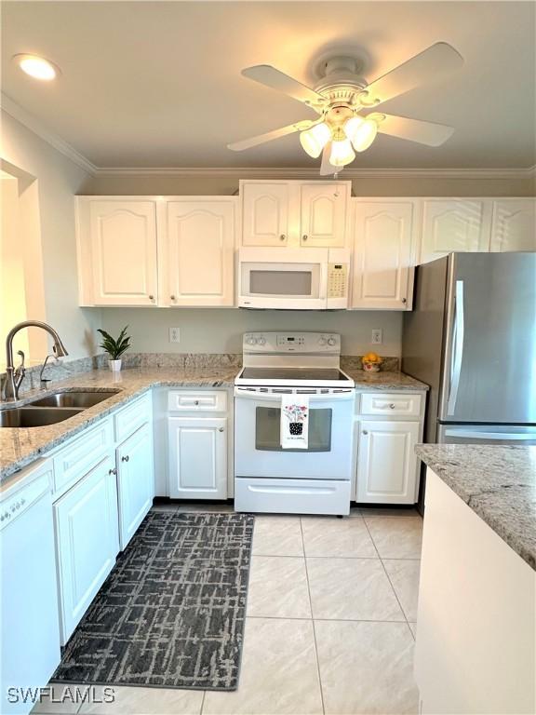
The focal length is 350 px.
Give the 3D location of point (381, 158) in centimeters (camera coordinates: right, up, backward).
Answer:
(79, 138, -246)

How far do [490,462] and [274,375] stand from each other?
1.61m

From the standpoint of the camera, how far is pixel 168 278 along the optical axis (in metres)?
2.56

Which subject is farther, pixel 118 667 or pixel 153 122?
pixel 153 122

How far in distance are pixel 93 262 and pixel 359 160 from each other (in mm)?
2034

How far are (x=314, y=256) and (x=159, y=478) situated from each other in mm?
1848

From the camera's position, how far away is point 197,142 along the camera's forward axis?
7.37ft

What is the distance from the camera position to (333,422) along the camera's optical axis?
7.48 feet

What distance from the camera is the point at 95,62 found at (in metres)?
1.53

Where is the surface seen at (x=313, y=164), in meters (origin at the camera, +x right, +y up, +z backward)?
(0.32, 1.39, -2.55)

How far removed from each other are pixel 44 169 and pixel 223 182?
1.20 metres

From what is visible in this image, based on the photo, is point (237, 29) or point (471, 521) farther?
point (237, 29)

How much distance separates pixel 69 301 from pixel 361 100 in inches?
83.9

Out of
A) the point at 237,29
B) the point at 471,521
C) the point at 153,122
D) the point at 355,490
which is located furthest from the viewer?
the point at 355,490

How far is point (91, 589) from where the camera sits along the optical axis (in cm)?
152

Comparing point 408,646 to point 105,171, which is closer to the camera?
point 408,646

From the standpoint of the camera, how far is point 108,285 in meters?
2.57

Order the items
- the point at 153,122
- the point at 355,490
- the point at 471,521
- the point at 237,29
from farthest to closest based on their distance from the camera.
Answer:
1. the point at 355,490
2. the point at 153,122
3. the point at 237,29
4. the point at 471,521

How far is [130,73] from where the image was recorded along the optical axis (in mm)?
1589

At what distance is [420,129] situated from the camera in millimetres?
1390

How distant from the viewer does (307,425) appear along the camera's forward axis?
223 cm

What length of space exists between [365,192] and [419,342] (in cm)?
123

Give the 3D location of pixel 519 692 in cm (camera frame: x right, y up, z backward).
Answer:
(49, -65, -69)
